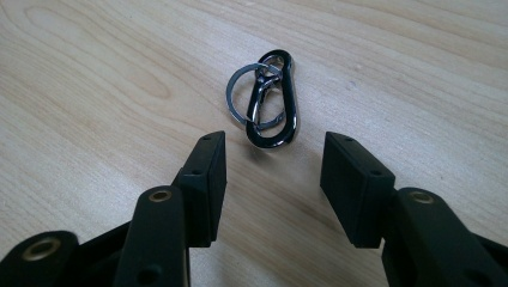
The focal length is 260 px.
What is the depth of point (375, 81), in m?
0.120
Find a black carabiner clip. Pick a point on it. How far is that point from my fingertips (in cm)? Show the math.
Where the fingertips would meet: at (274, 158), depth ≈ 11.2 cm
Black carabiner clip: at (267, 80), depth ≈ 11.1 cm
Ahead = object depth − fingertip depth = 11.1 − 11.2 = -0.1 cm
Right of the fingertips ≈ -0.3 cm
Down from the fingertips ≈ -3.3 cm
Total distance = √(ahead² + right² + down²) = √((-0.1)² + (-0.3)² + (-3.3)²) = 3.3 cm
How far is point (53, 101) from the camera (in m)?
0.131
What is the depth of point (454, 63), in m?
0.118
